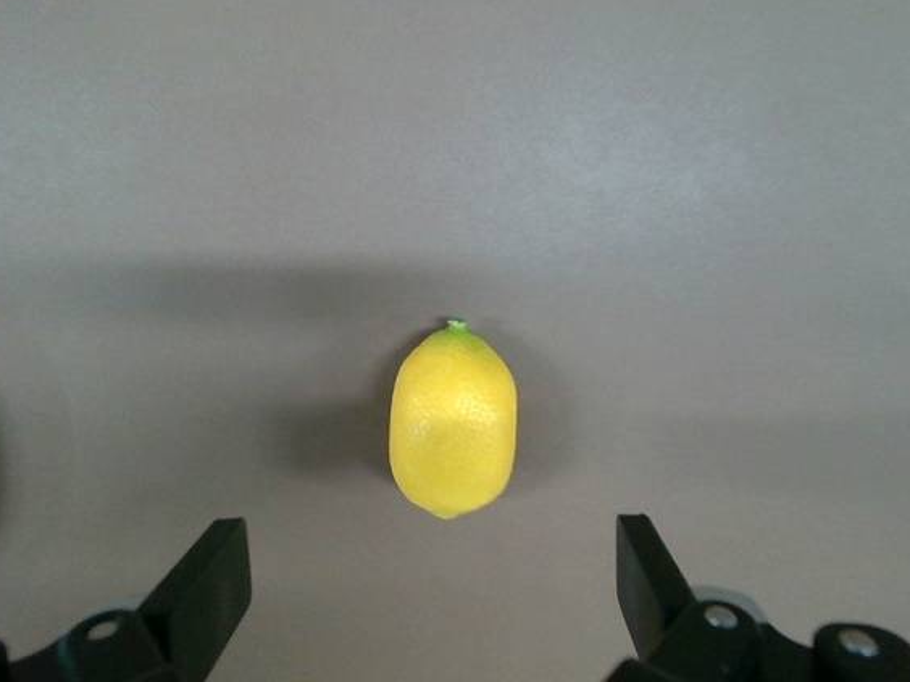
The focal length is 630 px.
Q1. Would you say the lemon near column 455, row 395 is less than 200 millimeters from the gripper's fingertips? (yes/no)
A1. yes

